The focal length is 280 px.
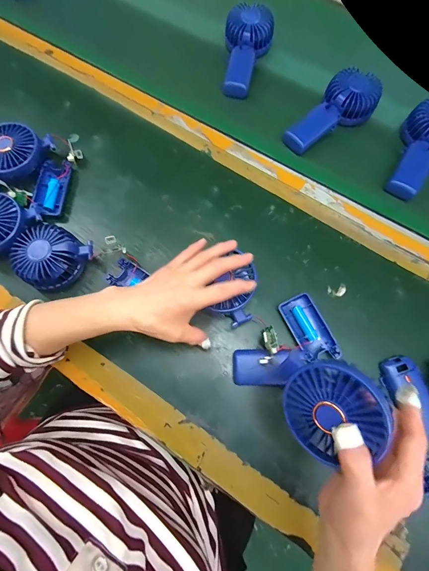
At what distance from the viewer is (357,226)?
0.425m

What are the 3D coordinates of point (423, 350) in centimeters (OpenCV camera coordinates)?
(29.5, 9.1, 40.0)

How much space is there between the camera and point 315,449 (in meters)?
0.250

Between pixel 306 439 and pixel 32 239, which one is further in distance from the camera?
pixel 32 239

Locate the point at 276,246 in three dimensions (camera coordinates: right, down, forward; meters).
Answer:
(0.092, -0.058, 0.421)

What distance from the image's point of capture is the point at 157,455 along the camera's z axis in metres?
0.379

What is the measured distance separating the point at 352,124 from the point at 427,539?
61.1cm

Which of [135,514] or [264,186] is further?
[264,186]

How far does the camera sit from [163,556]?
0.235 m

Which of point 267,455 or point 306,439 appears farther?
point 267,455

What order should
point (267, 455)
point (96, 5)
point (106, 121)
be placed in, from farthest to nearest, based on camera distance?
point (96, 5), point (106, 121), point (267, 455)

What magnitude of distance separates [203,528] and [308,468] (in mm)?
157

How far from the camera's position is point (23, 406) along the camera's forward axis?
2.105ft

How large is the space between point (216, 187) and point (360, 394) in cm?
34.0

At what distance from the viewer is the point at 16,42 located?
0.545m

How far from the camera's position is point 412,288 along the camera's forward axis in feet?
1.326

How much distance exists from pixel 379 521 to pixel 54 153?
589 mm

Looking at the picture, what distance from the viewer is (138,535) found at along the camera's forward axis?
232mm

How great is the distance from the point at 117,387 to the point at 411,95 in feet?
2.470

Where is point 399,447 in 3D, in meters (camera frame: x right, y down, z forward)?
(0.149, 0.131, 0.229)

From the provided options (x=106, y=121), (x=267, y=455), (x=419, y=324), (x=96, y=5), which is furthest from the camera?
(x=96, y=5)

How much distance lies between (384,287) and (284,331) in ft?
0.534

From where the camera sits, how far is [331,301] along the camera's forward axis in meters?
0.398
